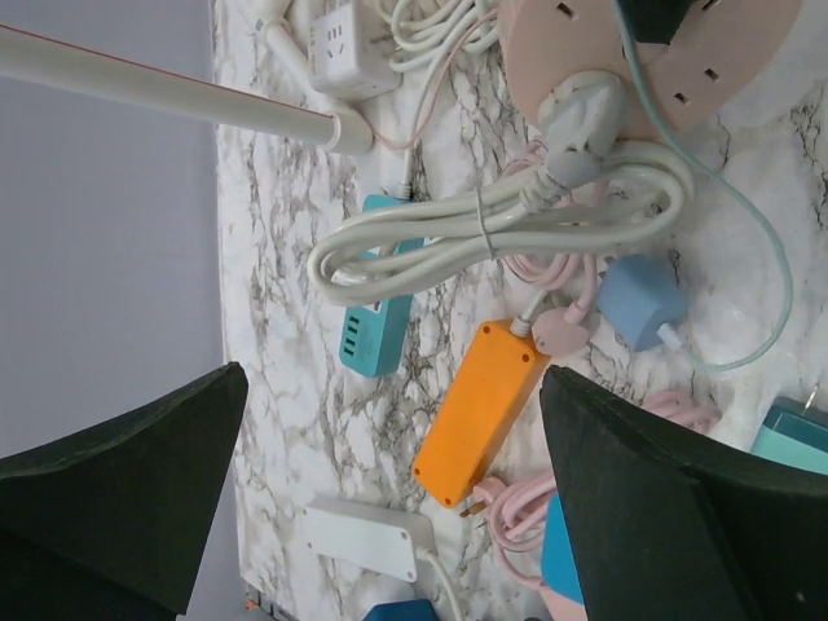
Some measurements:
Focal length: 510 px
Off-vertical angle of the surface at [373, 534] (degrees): 90
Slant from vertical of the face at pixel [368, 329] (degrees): 90
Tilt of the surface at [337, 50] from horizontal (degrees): 1
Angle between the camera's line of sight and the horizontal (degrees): 50
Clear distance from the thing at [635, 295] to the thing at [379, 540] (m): 0.25
